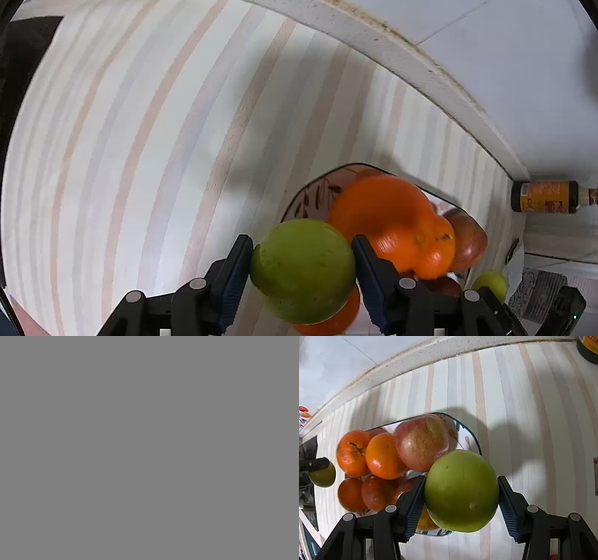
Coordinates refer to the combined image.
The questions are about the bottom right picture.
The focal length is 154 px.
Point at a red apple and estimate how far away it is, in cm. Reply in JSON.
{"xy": [422, 443], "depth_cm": 14.7}
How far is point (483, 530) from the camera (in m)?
0.164
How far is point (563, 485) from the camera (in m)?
0.145
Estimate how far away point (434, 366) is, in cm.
25.6
